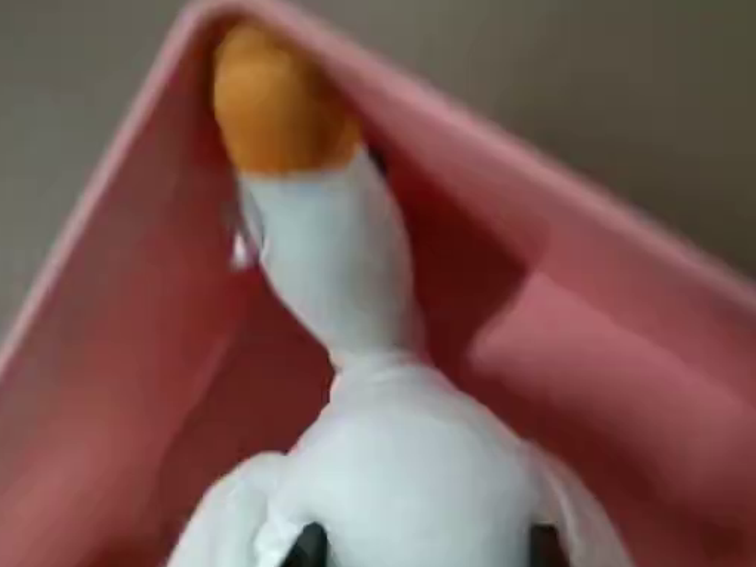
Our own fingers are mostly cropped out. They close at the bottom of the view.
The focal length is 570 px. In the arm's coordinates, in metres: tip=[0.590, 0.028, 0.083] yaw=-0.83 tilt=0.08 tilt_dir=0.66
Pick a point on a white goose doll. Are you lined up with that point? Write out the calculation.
White goose doll: pixel (382, 505)
Where the gripper would land: (433, 546)
Error right in the image ≈ -0.011 m
Error up in the image ≈ 0.018 m
Image right, in the arm's axes = (cos(yaw), sin(yaw)) = (cos(-0.83), sin(-0.83)) = (0.675, -0.738)
Image up, in the arm's axes = (-sin(yaw), cos(yaw)) = (0.738, 0.675)
Move = error right × image right + error up × image up = -0.011 × (0.675, -0.738) + 0.018 × (0.738, 0.675) = (0.006, 0.020) m
Goal = tip + move = (0.590, 0.028) + (0.006, 0.020) = (0.596, 0.048) m
Length of the move = √(0.006² + 0.020²) = 0.021 m
Lined up (within 0.02 m)? 0.021 ≥ 0.02, so no
